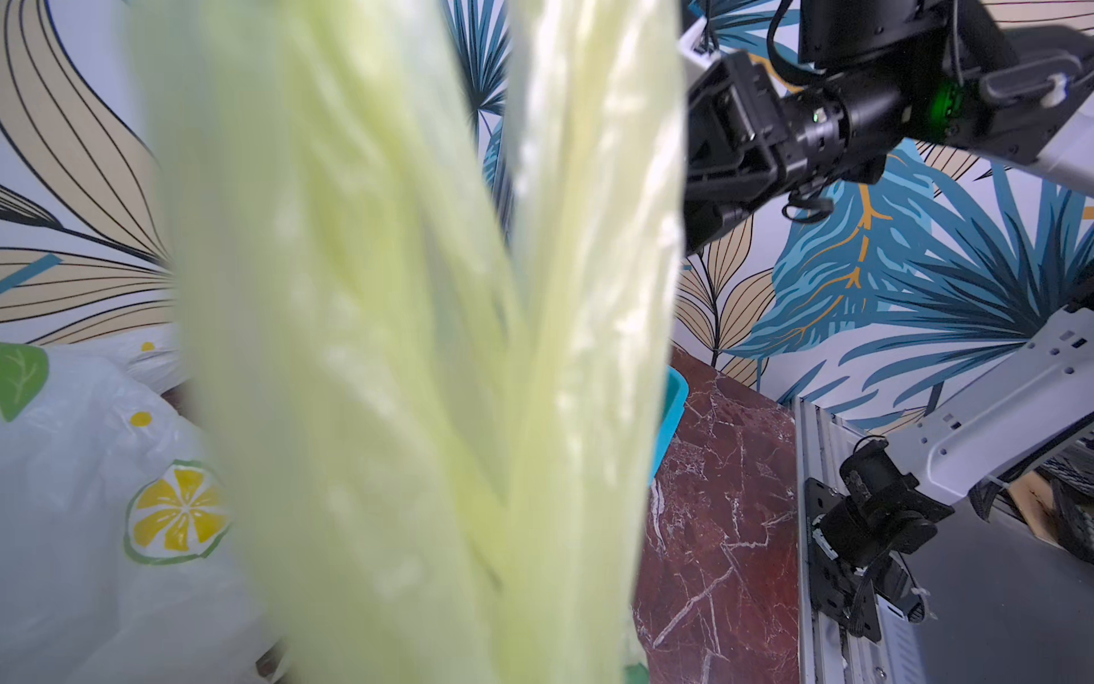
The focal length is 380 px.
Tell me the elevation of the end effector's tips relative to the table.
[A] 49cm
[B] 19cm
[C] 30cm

C

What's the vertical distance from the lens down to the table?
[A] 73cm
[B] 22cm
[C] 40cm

C

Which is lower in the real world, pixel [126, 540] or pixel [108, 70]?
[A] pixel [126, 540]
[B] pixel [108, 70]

A

